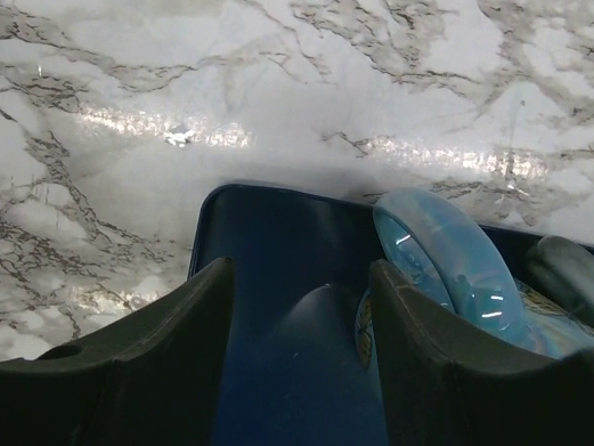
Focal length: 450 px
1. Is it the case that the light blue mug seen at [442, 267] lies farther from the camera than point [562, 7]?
No
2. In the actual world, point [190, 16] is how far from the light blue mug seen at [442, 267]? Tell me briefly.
roughly 0.153 meters
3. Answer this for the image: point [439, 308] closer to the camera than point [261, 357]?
Yes
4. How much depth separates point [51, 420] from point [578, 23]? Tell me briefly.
Estimated 0.149 meters.
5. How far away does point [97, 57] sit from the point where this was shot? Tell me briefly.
Roughly 0.198 meters from the viewpoint.
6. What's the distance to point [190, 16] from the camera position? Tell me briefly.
Close to 0.196 meters.
